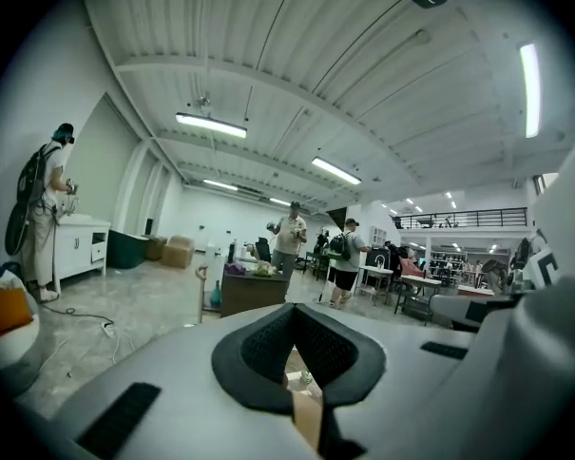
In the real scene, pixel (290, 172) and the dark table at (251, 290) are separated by 3.01 m, point to point.
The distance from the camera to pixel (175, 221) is 4.37 m.
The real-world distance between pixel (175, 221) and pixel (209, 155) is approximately 2.79 m.
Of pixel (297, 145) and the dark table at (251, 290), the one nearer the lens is the dark table at (251, 290).
